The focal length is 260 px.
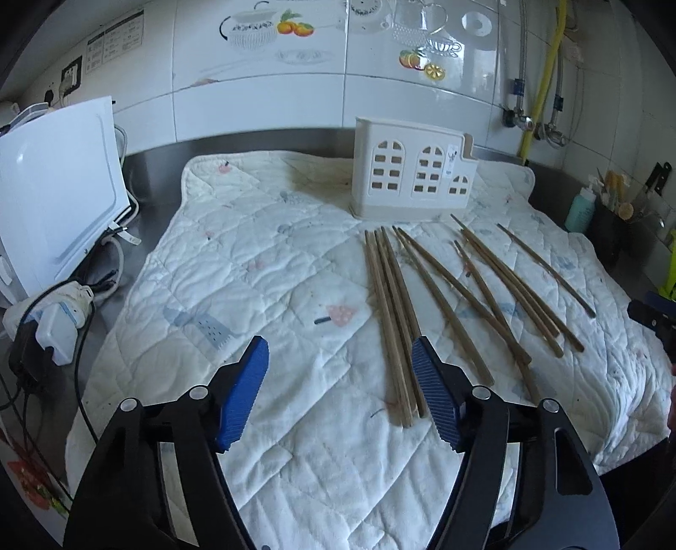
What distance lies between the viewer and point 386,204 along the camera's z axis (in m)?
0.357

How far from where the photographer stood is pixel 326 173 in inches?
17.49

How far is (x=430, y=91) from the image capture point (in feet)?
1.310

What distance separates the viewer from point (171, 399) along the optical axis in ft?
0.463

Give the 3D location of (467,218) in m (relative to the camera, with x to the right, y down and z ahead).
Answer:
(0.219, -0.094, 0.406)

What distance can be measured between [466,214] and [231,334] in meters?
0.414

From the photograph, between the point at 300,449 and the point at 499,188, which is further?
the point at 499,188

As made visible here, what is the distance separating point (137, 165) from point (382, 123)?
1.596 ft

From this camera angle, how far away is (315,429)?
5.59 inches

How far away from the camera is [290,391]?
163 mm

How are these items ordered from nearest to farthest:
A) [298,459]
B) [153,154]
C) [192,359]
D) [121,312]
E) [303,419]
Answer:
[298,459] < [303,419] < [192,359] < [121,312] < [153,154]

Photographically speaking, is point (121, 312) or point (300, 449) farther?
point (121, 312)

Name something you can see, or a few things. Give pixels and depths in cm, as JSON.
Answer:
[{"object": "white quilted mat", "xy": [262, 271], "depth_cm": 26.4}, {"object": "cream holder", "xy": [410, 174], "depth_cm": 33.1}]

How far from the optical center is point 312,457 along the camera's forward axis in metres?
0.127

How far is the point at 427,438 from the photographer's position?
138 mm

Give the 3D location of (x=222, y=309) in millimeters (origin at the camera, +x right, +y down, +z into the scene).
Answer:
(-106, 32, 216)

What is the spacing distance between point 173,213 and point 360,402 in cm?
44.7

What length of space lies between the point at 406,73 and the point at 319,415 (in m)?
0.539
